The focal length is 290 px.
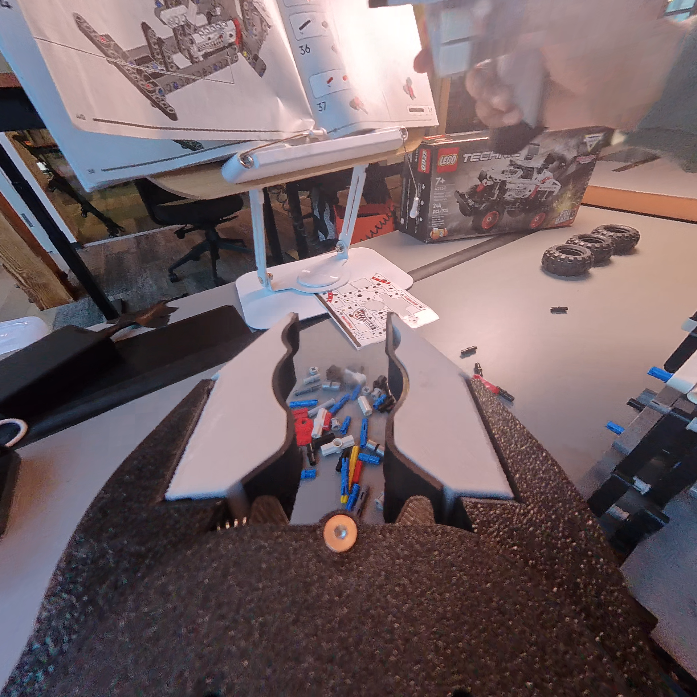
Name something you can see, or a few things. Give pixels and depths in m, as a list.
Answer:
- grey table (509, 358): 0.274 m
- white stand (324, 279): 0.405 m
- sticker sheet (377, 313): 0.344 m
- lego box (490, 188): 0.454 m
- open instruction booklet (188, 75): 0.204 m

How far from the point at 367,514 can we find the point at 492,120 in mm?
324

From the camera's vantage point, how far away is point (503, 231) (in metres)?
0.50

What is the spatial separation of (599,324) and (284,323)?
33.7cm

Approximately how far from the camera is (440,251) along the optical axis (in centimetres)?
47.1

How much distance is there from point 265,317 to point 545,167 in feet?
1.55

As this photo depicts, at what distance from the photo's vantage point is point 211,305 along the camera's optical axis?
0.39 meters

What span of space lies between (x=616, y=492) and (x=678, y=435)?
0.131ft

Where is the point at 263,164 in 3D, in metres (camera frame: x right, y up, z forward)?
(-0.070, 0.152, 0.242)

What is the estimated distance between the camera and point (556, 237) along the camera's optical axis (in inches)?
18.89

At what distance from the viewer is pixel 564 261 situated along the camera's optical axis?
369mm

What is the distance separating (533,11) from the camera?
7.15 inches

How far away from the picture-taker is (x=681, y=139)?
0.21 m

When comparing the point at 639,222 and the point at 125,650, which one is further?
the point at 639,222

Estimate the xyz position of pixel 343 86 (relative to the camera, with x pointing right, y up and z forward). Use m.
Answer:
(-0.004, 0.250, 0.279)

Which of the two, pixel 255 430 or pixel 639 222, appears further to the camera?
pixel 639 222

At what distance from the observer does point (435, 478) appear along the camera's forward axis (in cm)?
6.6

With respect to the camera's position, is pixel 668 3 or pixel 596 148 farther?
pixel 596 148
